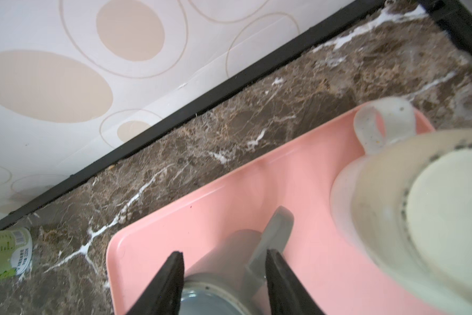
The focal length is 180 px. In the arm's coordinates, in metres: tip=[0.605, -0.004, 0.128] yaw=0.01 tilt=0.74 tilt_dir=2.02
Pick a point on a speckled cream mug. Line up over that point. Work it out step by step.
Speckled cream mug: pixel (405, 196)
Going straight down, the gripper lands at: (258, 226)
Error right in the picture ≈ 0.085 m
Error up in the picture ≈ 0.031 m
Picture right, in the arm's axes = (cos(yaw), sin(yaw)) = (cos(0.01), sin(0.01)) = (1.000, 0.010)
Picture up, in the arm's axes = (-sin(yaw), cos(yaw)) = (-0.010, 1.000)
Move = error right × picture right + error up × picture up = 0.085 × (1.000, 0.010) + 0.031 × (-0.010, 1.000) = (0.085, 0.032) m
Goal = tip + move = (0.605, -0.004) + (0.085, 0.032) = (0.690, 0.028) m
Distance to move = √(0.085² + 0.032²) = 0.091 m
Lined up before moving (within 0.02 m)? 0.091 ≥ 0.02, so no
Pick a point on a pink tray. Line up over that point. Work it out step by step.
Pink tray: pixel (288, 177)
Going straight down, the gripper lands at: (258, 226)
Error right in the picture ≈ 0.033 m
Error up in the picture ≈ 0.048 m
Picture right, in the arm's axes = (cos(yaw), sin(yaw)) = (cos(0.01), sin(0.01)) = (1.000, 0.010)
Picture up, in the arm's axes = (-sin(yaw), cos(yaw)) = (-0.010, 1.000)
Move = error right × picture right + error up × picture up = 0.033 × (1.000, 0.010) + 0.048 × (-0.010, 1.000) = (0.033, 0.048) m
Goal = tip + move = (0.605, -0.004) + (0.033, 0.048) = (0.638, 0.044) m
Distance to move = √(0.033² + 0.048²) = 0.058 m
Lined up before moving (within 0.02 m)? 0.058 ≥ 0.02, so no
